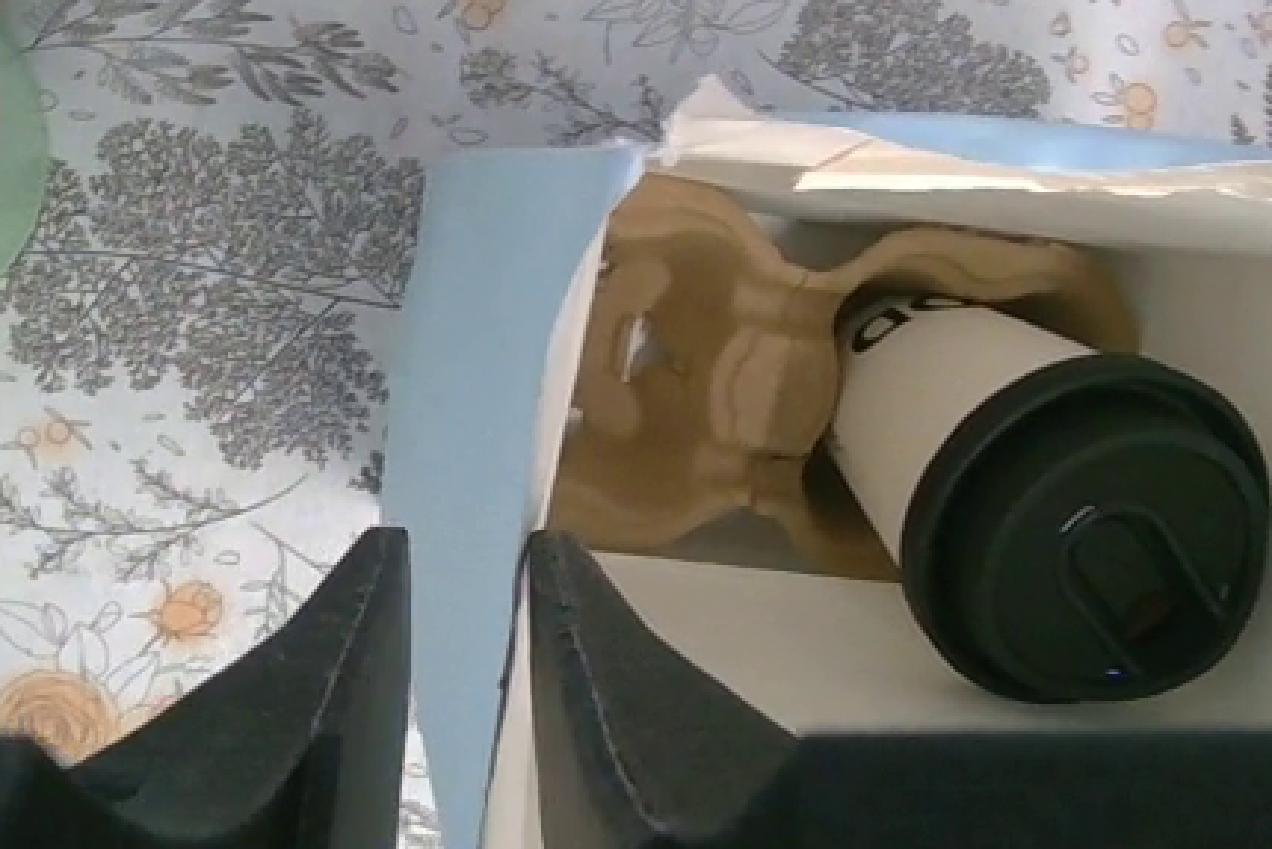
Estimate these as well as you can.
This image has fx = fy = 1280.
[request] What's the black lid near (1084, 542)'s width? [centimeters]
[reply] 8.1
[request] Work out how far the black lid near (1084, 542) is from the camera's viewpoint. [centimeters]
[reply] 27.9
